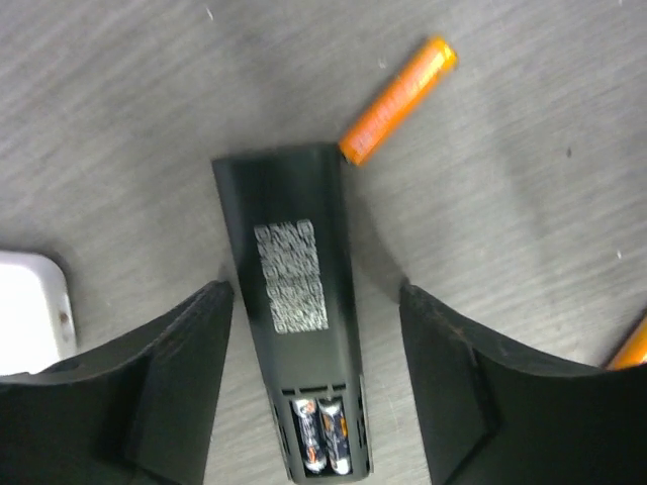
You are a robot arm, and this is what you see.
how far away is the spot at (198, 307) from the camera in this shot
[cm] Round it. 11
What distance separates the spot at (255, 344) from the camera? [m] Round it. 0.15
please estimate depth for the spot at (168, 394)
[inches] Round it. 3
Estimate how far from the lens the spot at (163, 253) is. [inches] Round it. 6
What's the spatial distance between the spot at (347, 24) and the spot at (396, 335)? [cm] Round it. 11
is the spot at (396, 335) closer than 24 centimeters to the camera Yes
